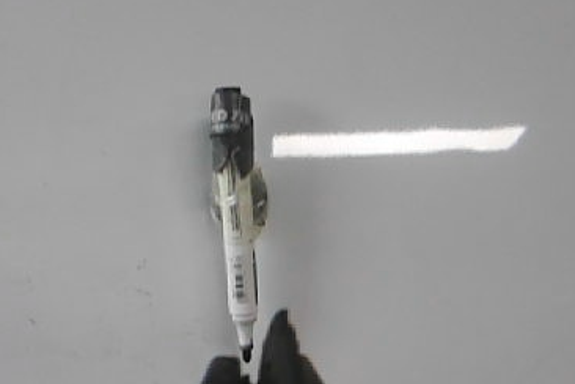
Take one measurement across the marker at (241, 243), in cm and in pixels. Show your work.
Physical size ≈ 13.8 cm
Edge pixels: (235, 87), (247, 360)
Apparent size = sqrt((247 - 235)^2 + (360 - 87)^2) = 273 px
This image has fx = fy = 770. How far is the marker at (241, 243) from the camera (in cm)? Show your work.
Depth = focal length * physical size / apparent size = 770 * 13.8 / 273 = 38.9 cm
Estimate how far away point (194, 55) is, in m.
0.39
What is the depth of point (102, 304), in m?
0.40
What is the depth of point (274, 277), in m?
0.40
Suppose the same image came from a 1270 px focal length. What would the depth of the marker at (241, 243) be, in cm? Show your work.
Depth = focal length * physical size / apparent size = 1270 * 13.8 / 273 = 64.2 cm
